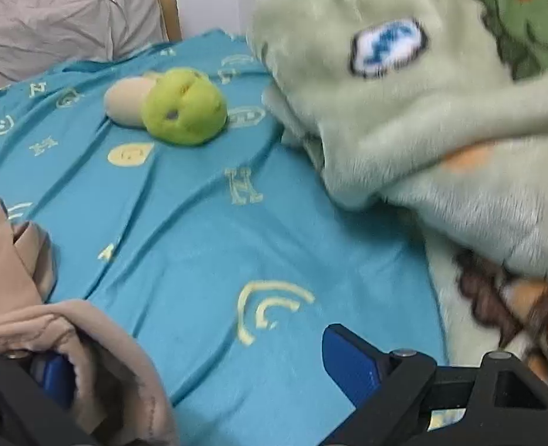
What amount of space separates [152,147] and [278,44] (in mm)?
234

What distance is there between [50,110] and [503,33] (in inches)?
28.42

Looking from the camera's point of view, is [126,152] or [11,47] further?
[11,47]

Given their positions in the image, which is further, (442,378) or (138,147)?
(138,147)

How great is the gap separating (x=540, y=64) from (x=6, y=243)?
46.3 centimetres

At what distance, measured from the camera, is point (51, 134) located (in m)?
0.617

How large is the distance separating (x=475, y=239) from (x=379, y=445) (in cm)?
24.8

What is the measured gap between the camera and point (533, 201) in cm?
23.3

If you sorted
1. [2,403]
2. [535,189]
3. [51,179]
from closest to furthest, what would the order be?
1. [2,403]
2. [535,189]
3. [51,179]

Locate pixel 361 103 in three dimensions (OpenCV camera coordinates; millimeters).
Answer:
(70, -93, 333)

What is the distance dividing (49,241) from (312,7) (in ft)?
1.118

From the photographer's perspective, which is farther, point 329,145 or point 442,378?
point 329,145

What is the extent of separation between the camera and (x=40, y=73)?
0.902 metres

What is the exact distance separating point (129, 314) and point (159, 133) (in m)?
0.333

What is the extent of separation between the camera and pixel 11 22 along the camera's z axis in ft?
2.756

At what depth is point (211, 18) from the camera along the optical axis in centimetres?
131.2

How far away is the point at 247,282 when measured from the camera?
34.4cm

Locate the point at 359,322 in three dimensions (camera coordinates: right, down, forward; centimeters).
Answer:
(6.4, 7.2, 31.4)

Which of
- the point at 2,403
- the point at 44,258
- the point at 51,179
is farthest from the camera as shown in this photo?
the point at 51,179

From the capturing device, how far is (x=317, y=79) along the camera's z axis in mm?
381

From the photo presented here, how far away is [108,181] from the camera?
48.5 cm

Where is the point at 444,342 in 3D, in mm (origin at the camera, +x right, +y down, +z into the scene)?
(130, 87, 303)

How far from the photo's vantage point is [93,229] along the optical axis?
40.1cm
